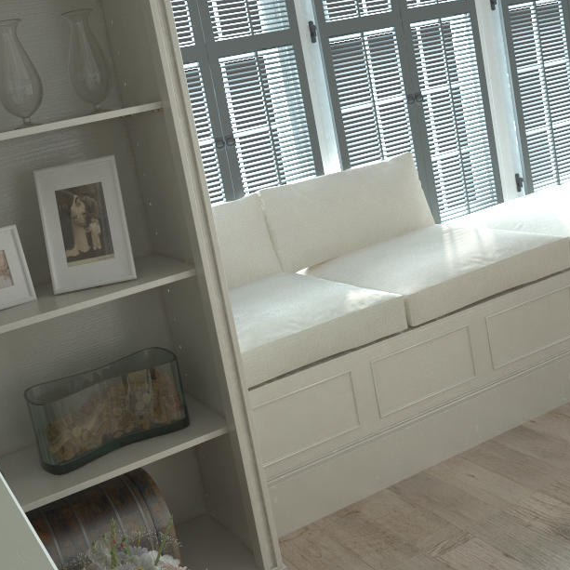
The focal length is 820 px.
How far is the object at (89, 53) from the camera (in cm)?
203.6
